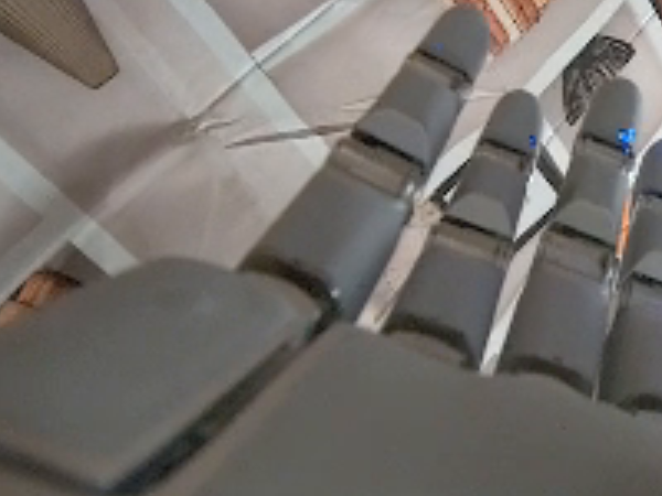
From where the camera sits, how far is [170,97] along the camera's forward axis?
1.979ft

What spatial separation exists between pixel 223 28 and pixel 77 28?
0.287 feet

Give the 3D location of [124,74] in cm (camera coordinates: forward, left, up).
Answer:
(59.3, 13.0, 11.3)

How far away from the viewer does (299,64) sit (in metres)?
0.62

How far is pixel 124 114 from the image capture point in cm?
59.7

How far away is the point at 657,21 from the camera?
0.72 meters

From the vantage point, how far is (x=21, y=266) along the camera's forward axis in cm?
58.7

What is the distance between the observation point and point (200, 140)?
60.8 cm

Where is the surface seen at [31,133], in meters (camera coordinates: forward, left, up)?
(0.584, 0.179, 0.071)

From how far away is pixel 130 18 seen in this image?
0.58 metres

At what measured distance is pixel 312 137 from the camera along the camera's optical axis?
2.080 ft

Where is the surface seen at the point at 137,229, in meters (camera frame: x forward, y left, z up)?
(0.597, 0.121, 0.013)

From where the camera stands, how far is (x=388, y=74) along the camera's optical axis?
0.64 metres
